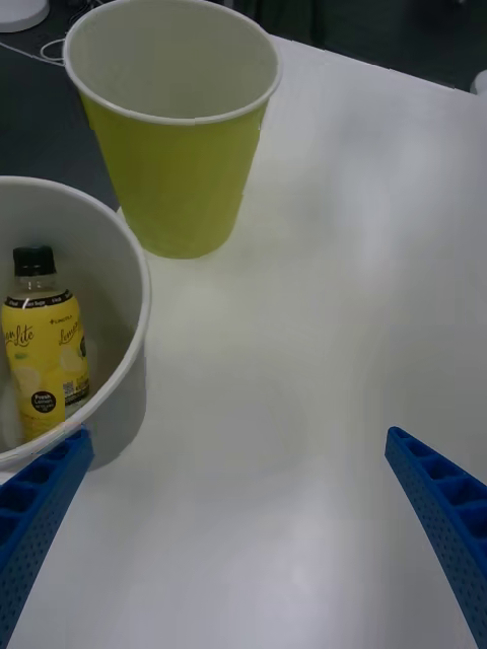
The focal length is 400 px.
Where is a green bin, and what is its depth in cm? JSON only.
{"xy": [174, 173], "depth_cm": 39.7}
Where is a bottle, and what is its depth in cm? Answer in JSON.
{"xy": [38, 350], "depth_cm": 32.9}
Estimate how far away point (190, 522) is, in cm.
40.5
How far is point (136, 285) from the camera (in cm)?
29.0
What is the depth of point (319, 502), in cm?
42.7
